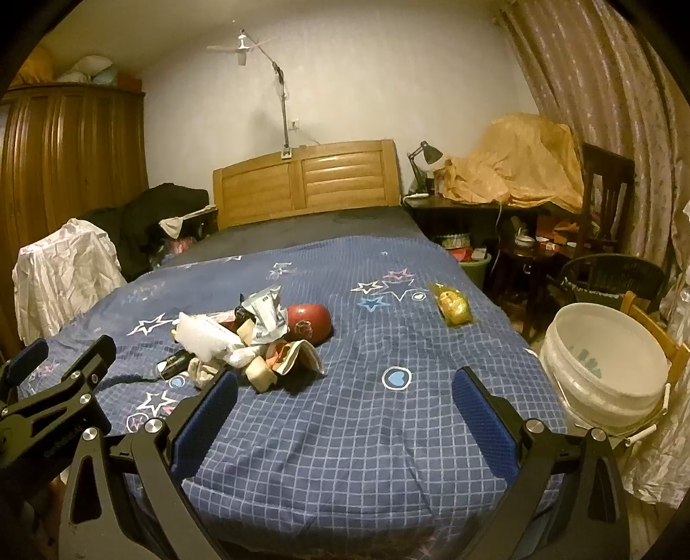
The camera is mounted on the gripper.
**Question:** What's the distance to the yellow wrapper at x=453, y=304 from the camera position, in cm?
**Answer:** Approx. 41.1 cm

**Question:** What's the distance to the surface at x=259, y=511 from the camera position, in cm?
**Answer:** Approx. 17.4 cm

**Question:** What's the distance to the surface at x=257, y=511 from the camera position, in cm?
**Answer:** Approx. 17.4 cm

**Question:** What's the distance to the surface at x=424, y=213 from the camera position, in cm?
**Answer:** Approx. 140.8 cm

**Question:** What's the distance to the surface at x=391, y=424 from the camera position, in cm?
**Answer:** Approx. 25.2 cm

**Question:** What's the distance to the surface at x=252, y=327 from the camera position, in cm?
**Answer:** Approx. 40.4 cm

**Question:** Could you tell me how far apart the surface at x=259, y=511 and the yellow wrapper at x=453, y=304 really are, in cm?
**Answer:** Approx. 39.5 cm

